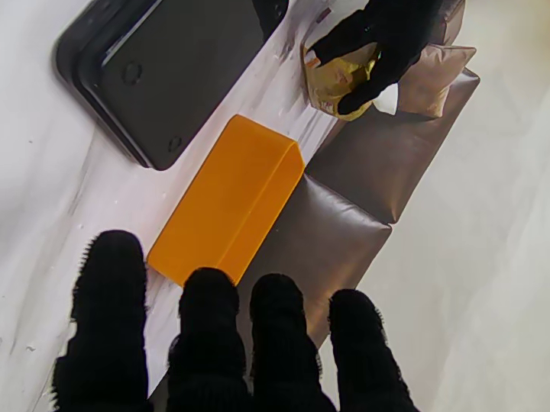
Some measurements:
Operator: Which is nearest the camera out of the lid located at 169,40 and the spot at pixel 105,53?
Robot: The spot at pixel 105,53
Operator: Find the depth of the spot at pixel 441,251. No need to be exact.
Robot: ~70 centimeters
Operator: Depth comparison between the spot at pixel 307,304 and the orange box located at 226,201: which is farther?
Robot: The spot at pixel 307,304
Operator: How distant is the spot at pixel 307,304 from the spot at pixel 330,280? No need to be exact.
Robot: ~6 centimeters
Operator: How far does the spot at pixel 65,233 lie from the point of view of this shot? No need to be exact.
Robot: ~25 centimeters
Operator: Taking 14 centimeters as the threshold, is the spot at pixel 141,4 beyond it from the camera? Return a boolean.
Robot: True
